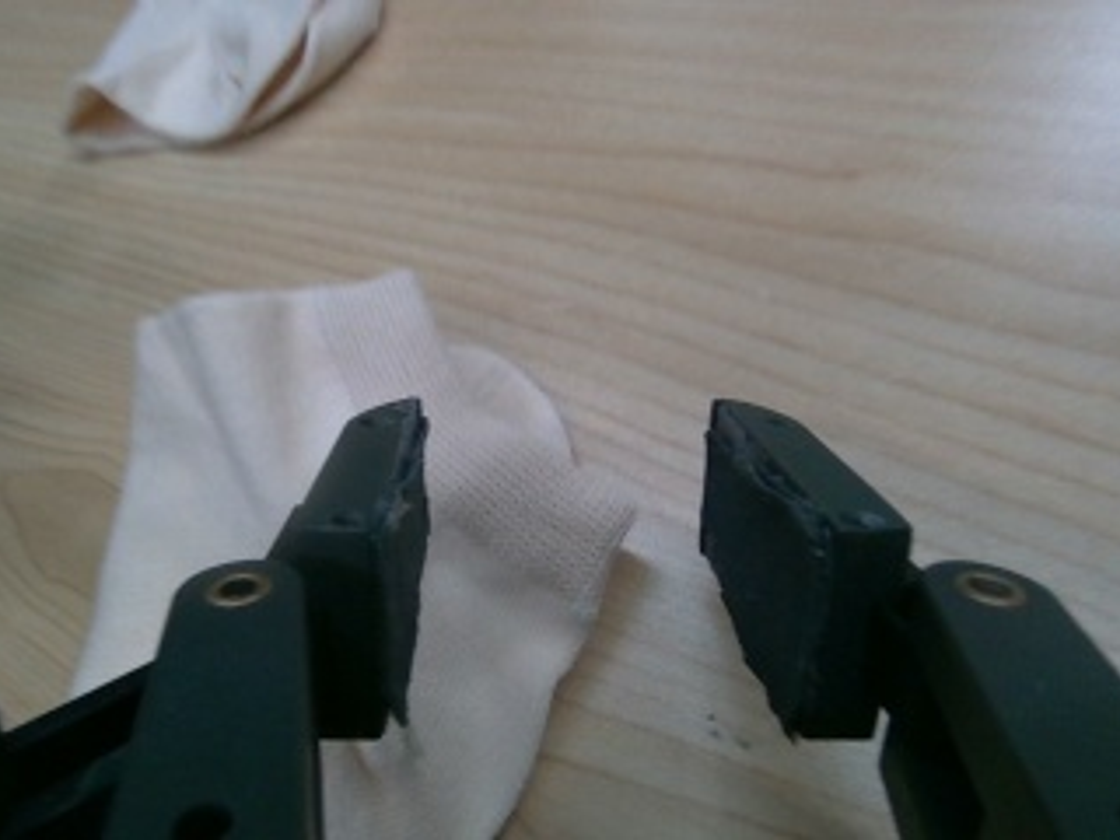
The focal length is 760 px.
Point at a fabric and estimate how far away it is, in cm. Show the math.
Location: (204, 68)
Opposite edges: (82, 77), (330, 77)
Apparent span = 330 - 82 = 248 px
True span: about 7.2 cm
Depth = focal length * true span / apparent span = 760 * 7.2 / 248 = 22.1 cm
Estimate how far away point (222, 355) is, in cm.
11.1
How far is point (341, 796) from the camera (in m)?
0.09
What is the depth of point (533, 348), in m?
0.15
